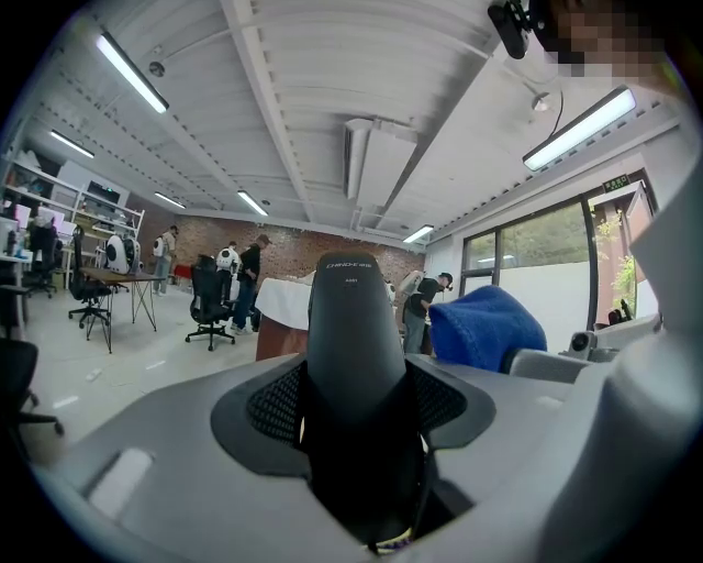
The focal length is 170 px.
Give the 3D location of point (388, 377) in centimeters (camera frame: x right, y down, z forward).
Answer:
(2.1, 6.2, 9.1)

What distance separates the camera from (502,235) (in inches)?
93.38

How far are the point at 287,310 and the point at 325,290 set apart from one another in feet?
2.489

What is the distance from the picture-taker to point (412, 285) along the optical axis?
2.255 metres

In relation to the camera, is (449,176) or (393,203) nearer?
(449,176)

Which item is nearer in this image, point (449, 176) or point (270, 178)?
point (449, 176)

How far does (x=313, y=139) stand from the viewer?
1765 mm

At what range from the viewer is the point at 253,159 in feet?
7.080

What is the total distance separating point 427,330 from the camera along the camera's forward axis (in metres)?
2.176

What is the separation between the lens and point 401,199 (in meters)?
2.899

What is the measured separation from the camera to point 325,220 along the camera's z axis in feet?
13.739

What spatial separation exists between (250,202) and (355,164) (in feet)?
8.165

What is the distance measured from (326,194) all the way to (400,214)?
1657 millimetres

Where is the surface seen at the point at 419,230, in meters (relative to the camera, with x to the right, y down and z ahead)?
(1.313, -0.944, 3.193)

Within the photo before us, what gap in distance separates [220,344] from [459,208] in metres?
4.419

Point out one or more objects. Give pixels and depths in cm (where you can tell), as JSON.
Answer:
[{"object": "cloth", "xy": [484, 327]}, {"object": "handset", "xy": [354, 363], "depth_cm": 9.5}]

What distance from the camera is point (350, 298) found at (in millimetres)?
114

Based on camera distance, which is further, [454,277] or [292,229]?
[292,229]
